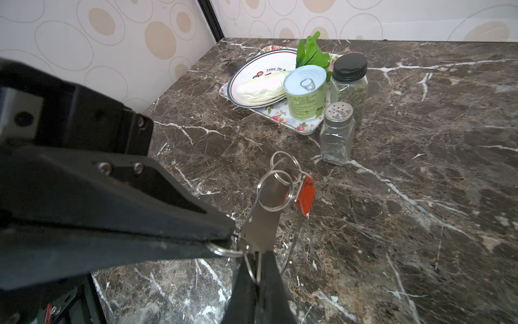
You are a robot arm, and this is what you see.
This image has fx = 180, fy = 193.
(1) Which side of the image centre is crowded by the black-lidded herb jar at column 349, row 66, left or right?
Solution: right
(2) Would the black-lidded herb jar have to move leftward in the picture to reach its centre?
Solution: yes
